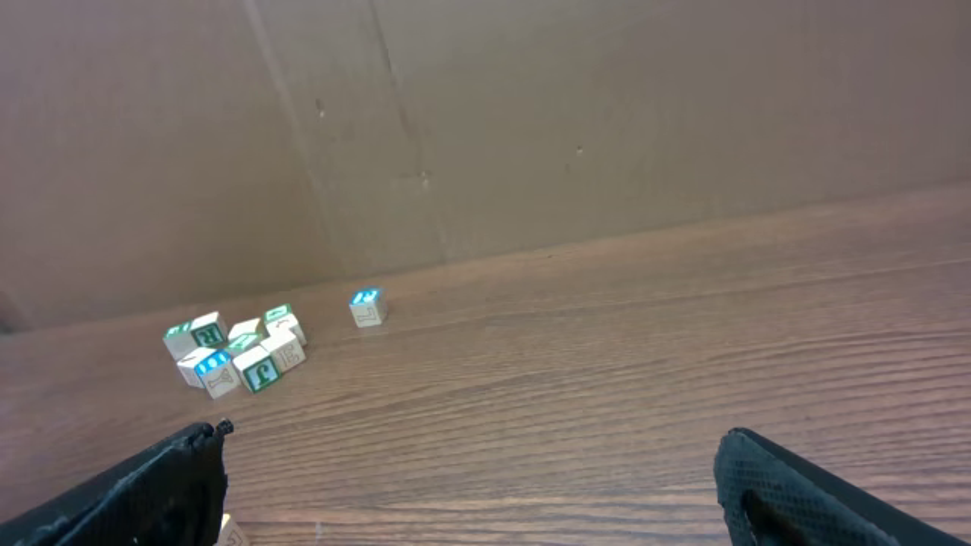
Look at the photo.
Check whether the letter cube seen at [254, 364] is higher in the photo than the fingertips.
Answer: Yes.
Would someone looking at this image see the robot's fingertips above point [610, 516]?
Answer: Yes.
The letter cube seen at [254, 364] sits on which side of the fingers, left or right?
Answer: Left.
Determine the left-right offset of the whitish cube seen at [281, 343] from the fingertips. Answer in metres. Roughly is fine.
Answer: Left by 0.20 metres.
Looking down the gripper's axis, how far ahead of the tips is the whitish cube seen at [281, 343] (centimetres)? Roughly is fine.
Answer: 35 centimetres.
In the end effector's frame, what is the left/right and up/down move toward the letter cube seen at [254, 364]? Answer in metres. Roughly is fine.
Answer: Left by 0.22 metres; down by 0.21 metres.
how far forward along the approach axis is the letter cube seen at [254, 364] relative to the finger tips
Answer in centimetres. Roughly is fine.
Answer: 32 centimetres.
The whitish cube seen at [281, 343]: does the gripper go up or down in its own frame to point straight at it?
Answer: Down.
